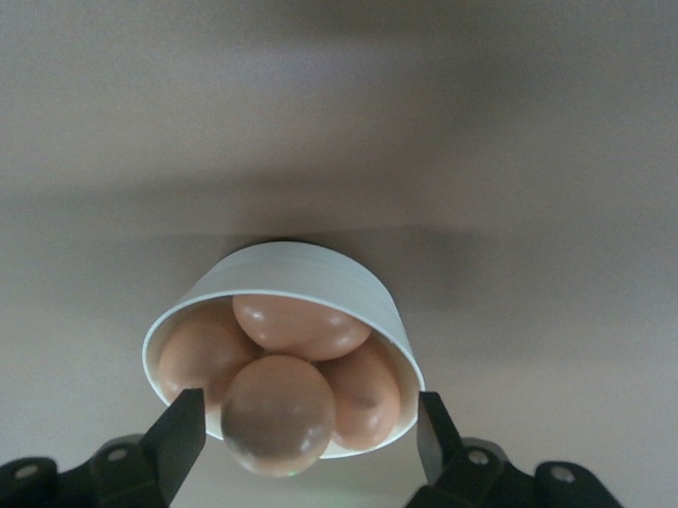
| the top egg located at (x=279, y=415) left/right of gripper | left |
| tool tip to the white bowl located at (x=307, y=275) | 5.4cm |
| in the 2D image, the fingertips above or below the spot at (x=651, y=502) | above |
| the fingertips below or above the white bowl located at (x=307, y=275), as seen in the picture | below |
